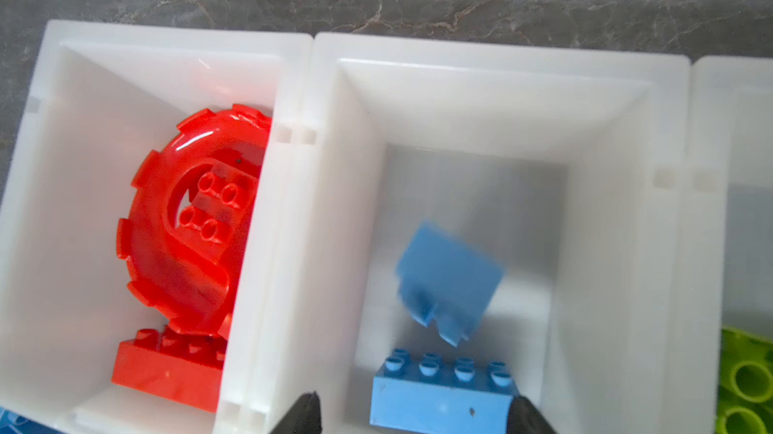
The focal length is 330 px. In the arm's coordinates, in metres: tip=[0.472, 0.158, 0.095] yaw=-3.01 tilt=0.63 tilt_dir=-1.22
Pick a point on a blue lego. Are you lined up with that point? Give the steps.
Blue lego: pixel (436, 398)
Going straight down, the gripper lands at: (431, 359)
Gap right in the picture ≈ 0.003 m
Gap up in the picture ≈ -0.013 m
Picture right, in the arm's axes = (cos(yaw), sin(yaw)) = (cos(-3.01), sin(-3.01)) = (-0.991, -0.131)
Picture up, in the arm's axes = (-sin(yaw), cos(yaw)) = (0.131, -0.991)
Move = gap right * picture right + gap up * picture up = 0.003 * (-0.991, -0.131) + (-0.013) * (0.131, -0.991) = (-0.005, 0.012) m
New position = tip + move = (0.472, 0.158) + (-0.005, 0.012) = (0.467, 0.170) m
Length of the move = sqrt((-0.005)^2 + 0.012^2) = 0.013 m
Lined up (within 0.02 m)? 0.013 < 0.02, so yes
